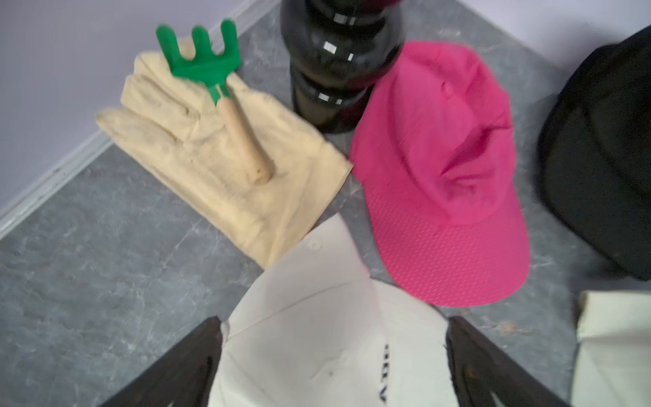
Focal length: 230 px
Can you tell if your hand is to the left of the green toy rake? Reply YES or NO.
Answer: NO
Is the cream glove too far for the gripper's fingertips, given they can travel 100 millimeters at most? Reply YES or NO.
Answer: YES
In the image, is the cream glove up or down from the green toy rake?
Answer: down
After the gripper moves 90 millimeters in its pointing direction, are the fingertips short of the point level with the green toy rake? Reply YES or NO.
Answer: YES
